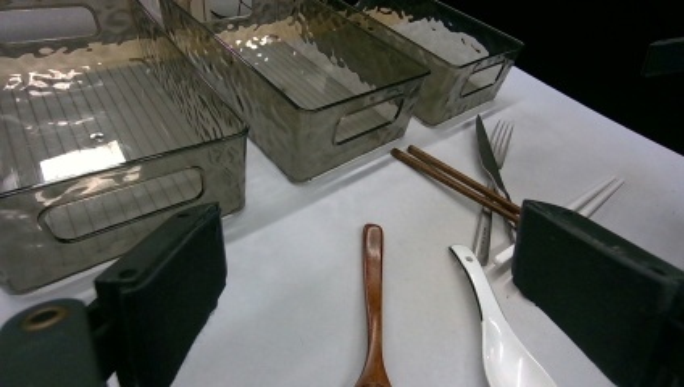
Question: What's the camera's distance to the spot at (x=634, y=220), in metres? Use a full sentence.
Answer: The spot at (x=634, y=220) appears at a camera distance of 0.355 metres.

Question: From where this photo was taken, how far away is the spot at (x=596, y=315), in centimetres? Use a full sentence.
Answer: From the lens, the spot at (x=596, y=315) is about 6.5 centimetres away.

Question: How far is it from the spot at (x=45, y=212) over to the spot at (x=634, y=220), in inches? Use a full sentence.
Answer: The actual distance between the spot at (x=45, y=212) and the spot at (x=634, y=220) is close to 19.0 inches.

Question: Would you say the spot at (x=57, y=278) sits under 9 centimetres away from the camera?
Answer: no

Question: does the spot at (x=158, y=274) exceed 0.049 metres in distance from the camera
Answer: yes

